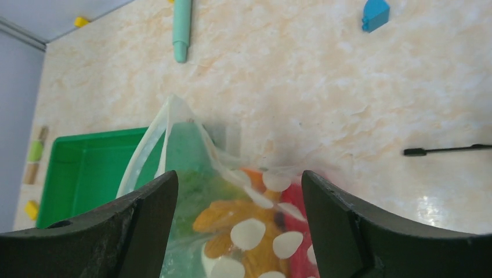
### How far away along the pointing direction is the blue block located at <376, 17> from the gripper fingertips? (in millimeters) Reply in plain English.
Moving straight along its axis, the tool tip reaches the level of the blue block located at <376, 17> after 266 mm.

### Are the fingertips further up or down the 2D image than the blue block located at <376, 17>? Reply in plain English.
The fingertips are further down in the 2D image.

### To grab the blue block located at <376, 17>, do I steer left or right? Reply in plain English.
For alignment with the blue block located at <376, 17>, the direction of travel is right.

